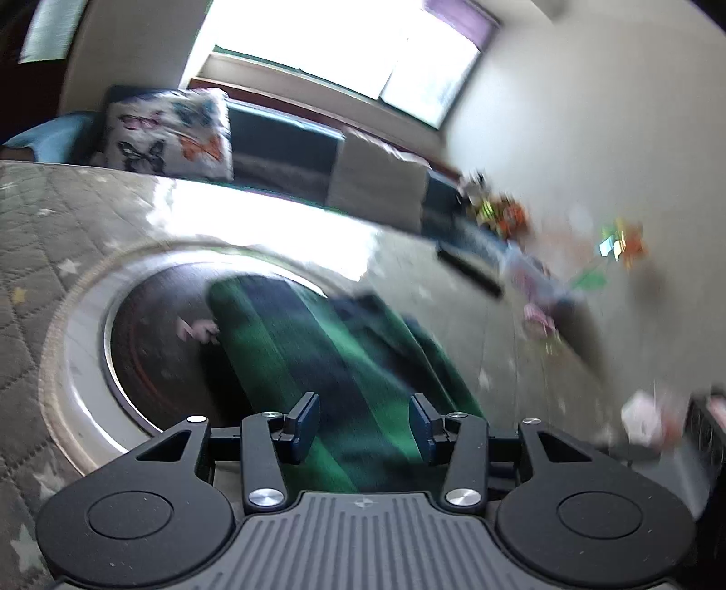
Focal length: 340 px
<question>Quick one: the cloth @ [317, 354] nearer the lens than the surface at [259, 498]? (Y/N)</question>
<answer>N</answer>
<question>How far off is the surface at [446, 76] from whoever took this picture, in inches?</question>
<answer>91.9 inches</answer>
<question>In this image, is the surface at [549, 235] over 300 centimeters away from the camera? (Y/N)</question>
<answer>N</answer>
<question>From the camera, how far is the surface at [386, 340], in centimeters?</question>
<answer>27.1 centimeters</answer>
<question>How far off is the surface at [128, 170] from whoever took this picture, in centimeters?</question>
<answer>103.8 centimeters</answer>
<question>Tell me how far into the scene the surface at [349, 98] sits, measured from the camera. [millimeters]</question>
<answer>2185 millimeters</answer>
